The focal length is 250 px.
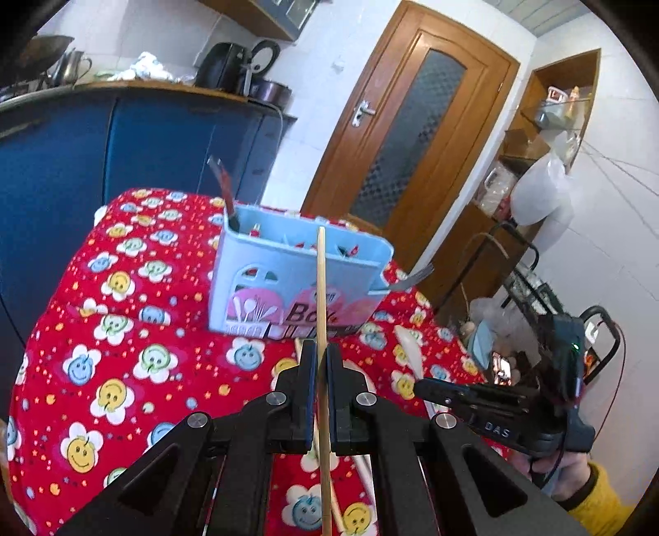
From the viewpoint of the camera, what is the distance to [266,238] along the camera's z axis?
0.252m

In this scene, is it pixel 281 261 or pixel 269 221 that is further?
pixel 269 221

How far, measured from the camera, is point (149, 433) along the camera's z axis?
0.127 metres

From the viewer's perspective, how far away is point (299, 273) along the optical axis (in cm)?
21.5

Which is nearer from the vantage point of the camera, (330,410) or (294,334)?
(330,410)

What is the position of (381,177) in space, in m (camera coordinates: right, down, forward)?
(0.354, -0.651, 1.459)

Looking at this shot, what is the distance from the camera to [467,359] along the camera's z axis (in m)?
0.360

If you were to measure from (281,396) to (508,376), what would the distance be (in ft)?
1.955

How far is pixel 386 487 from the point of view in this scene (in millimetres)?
45

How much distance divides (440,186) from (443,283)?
24.06 inches

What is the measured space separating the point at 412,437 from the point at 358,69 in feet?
5.664

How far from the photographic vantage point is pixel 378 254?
305mm

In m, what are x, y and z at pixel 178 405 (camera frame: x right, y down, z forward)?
(-0.112, 0.095, 0.157)

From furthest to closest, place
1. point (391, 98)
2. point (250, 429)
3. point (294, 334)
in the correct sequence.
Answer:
1. point (391, 98)
2. point (294, 334)
3. point (250, 429)

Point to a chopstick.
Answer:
(321, 288)

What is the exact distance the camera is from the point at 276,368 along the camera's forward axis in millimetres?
225

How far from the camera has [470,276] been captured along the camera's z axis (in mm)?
901

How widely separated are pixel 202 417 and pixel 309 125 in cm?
167.2
